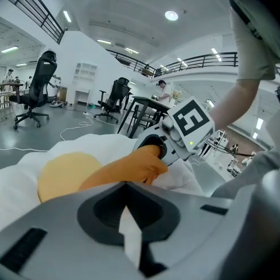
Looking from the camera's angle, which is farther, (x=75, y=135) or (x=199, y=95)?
(x=199, y=95)

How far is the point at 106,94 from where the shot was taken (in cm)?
335.2

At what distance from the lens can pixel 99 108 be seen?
11.370 feet

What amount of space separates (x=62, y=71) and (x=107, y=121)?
359.2cm

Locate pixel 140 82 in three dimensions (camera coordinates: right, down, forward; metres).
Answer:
(0.149, -4.155, 5.522)

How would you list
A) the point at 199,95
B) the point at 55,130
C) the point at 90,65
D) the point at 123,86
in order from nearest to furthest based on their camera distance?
1. the point at 55,130
2. the point at 123,86
3. the point at 90,65
4. the point at 199,95

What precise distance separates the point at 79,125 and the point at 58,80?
326.5cm

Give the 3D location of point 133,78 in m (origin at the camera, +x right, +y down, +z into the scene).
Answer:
(-0.291, -4.075, 4.878)

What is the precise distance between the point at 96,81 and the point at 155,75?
4359 millimetres

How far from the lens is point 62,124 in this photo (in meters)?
1.115

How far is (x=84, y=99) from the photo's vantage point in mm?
3295

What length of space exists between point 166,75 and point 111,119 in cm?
391.2

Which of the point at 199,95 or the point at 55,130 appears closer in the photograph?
the point at 55,130

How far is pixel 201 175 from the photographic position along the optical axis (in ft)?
4.394

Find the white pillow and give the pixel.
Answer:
(10, 188)

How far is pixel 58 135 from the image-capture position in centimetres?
84.2

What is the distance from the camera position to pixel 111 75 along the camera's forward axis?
3.247m

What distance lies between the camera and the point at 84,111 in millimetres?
2262
